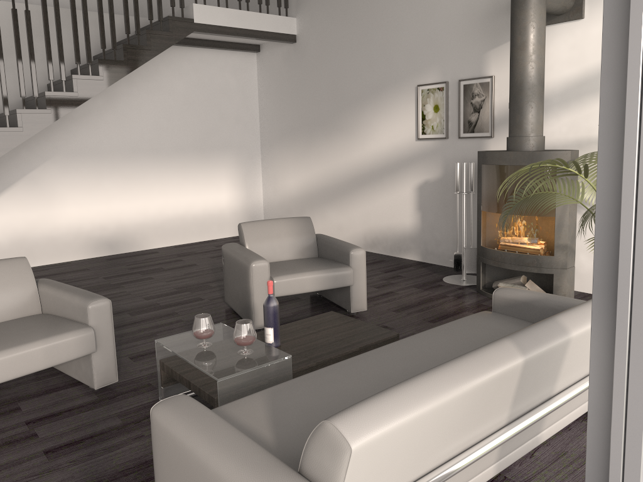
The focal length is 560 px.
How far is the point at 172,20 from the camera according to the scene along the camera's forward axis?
6.35 meters

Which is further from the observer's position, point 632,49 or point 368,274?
point 368,274

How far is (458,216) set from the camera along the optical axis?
17.1 ft

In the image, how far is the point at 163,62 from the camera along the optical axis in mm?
7347

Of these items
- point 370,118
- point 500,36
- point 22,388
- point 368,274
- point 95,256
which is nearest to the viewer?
point 22,388

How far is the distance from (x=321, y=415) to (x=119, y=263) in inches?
205

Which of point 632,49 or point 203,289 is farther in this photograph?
point 203,289

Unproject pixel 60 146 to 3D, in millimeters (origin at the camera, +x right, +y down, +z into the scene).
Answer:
(-3111, -870, 6634)

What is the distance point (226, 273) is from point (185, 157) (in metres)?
3.54

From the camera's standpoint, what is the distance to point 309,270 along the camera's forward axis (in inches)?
162

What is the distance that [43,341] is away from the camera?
9.21ft

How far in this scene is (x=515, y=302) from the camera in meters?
2.93

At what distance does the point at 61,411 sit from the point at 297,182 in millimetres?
5220

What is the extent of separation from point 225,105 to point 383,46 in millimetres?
2708

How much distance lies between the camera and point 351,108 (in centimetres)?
679

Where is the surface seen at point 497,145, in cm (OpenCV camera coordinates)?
(167, -71, 530)

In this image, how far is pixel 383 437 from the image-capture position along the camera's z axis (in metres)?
1.34

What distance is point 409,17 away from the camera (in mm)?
5947

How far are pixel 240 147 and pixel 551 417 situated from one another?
668cm

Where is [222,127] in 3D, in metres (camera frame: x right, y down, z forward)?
(-1.42, -1.33, 7.99)

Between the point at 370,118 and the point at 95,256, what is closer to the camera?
the point at 370,118

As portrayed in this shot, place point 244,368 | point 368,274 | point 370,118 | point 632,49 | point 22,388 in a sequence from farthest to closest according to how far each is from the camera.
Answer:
point 370,118
point 368,274
point 22,388
point 244,368
point 632,49

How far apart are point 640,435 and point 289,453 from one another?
98cm
